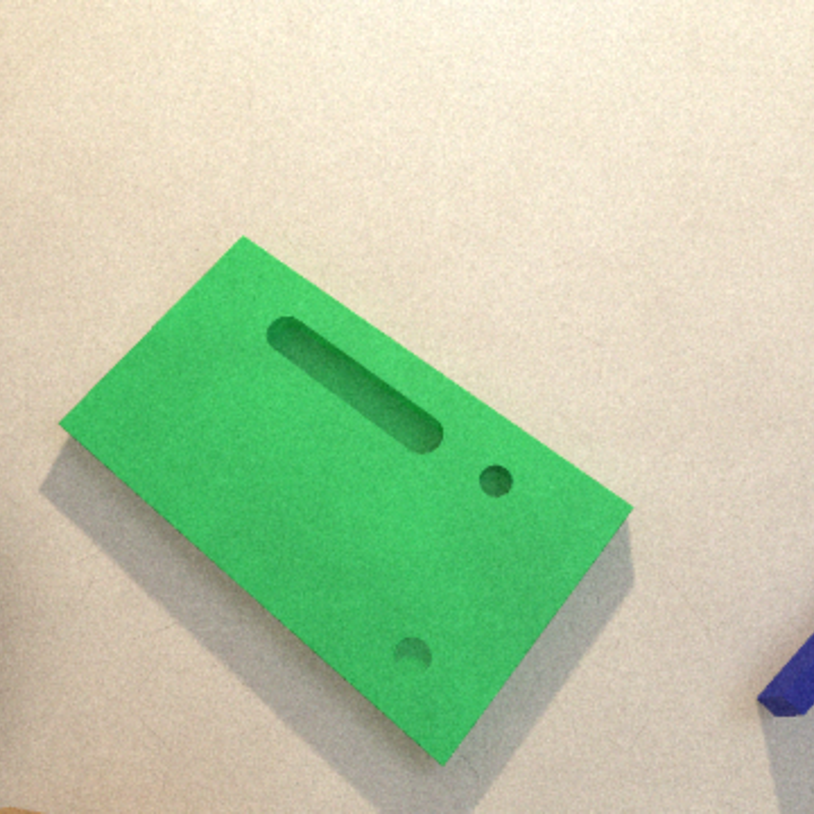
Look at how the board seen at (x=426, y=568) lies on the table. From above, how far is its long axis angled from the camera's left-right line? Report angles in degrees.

39

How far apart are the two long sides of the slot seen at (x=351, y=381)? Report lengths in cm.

2

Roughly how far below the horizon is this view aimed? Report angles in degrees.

68

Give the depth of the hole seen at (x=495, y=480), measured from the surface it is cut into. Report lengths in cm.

1

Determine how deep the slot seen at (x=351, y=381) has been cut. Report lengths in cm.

1

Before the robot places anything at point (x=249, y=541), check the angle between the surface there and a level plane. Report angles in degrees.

0

